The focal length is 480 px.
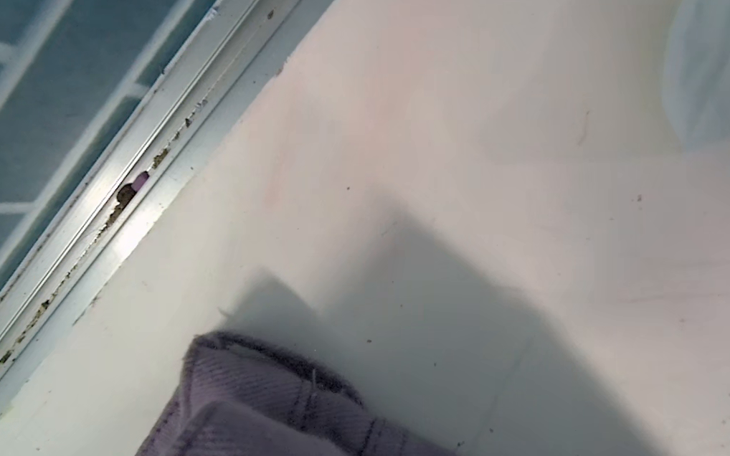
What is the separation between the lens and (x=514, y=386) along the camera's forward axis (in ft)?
0.415

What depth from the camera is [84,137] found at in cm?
20.6

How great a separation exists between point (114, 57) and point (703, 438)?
215 mm

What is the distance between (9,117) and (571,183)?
6.99 inches

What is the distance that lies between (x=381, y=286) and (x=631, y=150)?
0.074 metres

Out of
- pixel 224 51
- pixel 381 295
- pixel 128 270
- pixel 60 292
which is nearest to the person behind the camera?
pixel 381 295

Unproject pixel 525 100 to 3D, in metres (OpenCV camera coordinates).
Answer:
(0.042, -0.030, 0.122)

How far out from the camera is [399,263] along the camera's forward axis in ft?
0.444

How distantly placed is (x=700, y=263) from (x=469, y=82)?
0.072m

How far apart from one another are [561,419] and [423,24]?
0.347 feet

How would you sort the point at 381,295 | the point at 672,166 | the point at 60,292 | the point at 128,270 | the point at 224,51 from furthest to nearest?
the point at 60,292 → the point at 224,51 → the point at 128,270 → the point at 381,295 → the point at 672,166

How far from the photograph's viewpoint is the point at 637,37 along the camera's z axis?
11.3 centimetres

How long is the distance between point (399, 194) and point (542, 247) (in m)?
0.041

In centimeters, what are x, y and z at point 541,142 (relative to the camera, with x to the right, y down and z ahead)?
(4.6, -2.0, 12.1)

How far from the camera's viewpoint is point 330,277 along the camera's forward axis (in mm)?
142

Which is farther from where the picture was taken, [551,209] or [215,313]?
[215,313]

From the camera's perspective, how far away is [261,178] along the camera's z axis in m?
0.148

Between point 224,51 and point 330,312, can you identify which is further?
point 224,51

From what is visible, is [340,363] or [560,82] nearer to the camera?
[560,82]

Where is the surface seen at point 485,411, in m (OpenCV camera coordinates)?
(0.034, 0.049, 0.129)

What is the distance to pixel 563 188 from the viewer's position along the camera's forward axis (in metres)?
0.120

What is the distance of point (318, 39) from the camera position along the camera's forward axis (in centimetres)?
13.9

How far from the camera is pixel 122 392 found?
169 mm
